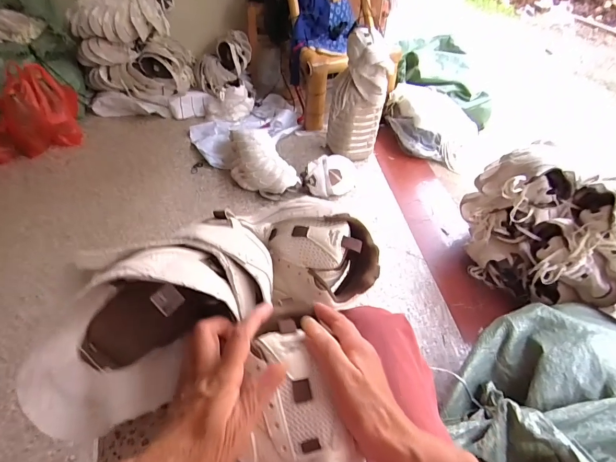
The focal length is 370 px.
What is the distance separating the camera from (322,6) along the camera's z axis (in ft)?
5.46

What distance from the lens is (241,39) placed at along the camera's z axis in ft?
5.89

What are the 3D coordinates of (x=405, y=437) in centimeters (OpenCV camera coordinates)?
(7.5, 15.9, 28.2)

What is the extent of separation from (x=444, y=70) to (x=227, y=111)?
1.12m

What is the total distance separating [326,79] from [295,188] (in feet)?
1.87

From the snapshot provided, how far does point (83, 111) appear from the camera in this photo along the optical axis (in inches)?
64.49

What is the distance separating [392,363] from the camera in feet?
1.40

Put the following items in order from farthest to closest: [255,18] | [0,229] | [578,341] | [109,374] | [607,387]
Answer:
1. [255,18]
2. [0,229]
3. [578,341]
4. [607,387]
5. [109,374]

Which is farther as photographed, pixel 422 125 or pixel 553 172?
pixel 422 125

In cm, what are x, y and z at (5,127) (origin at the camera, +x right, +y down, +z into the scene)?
(-110.0, -37.5, 133.0)

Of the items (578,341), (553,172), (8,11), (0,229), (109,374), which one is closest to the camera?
(109,374)

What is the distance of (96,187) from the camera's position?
4.312 ft

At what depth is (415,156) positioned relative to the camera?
1.57 m

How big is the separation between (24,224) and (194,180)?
1.807 ft

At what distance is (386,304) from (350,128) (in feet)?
2.41

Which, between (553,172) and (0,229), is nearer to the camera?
(553,172)

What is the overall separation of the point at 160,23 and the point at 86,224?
0.99m

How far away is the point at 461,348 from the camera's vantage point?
93.1 centimetres

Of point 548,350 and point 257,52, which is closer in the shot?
point 548,350

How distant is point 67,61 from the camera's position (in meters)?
1.58

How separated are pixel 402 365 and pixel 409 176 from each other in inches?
47.19

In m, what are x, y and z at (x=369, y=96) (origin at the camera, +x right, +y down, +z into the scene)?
(0.225, -0.488, 1.330)

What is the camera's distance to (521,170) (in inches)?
36.72
